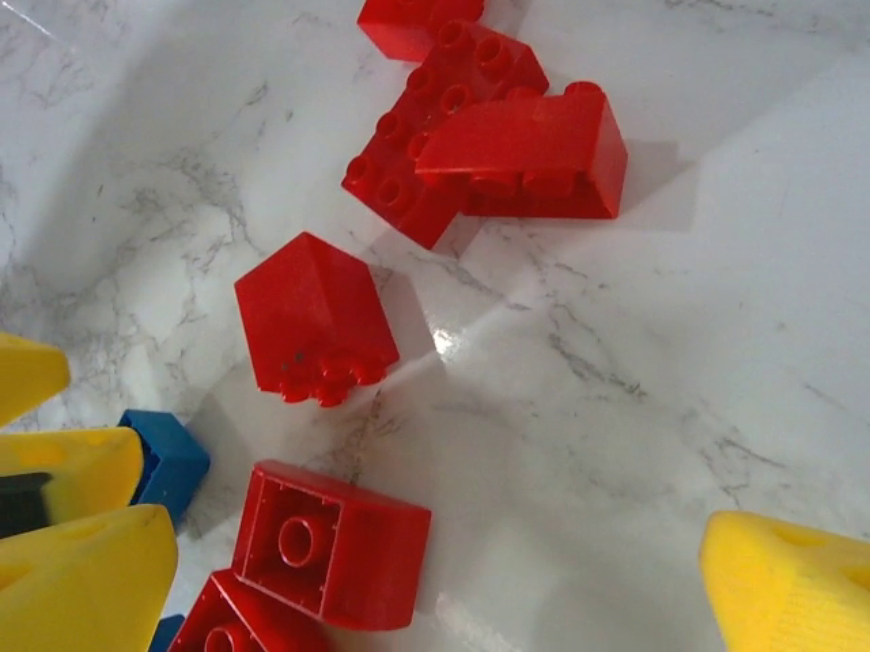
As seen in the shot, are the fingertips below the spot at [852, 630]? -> No.
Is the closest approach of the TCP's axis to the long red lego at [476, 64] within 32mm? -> no
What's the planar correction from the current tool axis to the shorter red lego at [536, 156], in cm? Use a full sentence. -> To line the gripper up with the shorter red lego at [536, 156] in its own frame, it should move 2.3cm right and 5.6cm up.
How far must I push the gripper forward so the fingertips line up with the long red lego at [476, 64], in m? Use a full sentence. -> Projected onto the approach axis, the distance from the fingertips to the long red lego at [476, 64] comes to 0.104m.
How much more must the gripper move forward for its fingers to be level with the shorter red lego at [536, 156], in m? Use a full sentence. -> The shorter red lego at [536, 156] lies ahead of the gripper tips, along the gripper axis, by 0.062m.
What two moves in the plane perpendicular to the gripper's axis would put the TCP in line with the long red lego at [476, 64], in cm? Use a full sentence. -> The sideways and vertical offset from the gripper's axis to the long red lego at [476, 64] is 1.0cm right and 7.8cm up.
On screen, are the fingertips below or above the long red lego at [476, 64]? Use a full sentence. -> The fingertips appear below the long red lego at [476, 64] in the picture.
